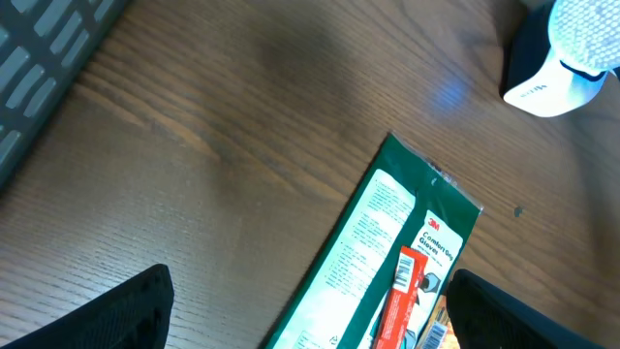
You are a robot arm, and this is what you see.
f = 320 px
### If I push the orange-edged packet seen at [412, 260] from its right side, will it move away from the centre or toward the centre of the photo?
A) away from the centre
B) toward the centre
B

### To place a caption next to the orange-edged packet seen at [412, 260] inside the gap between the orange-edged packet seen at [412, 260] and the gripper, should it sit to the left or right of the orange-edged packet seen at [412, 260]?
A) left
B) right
A

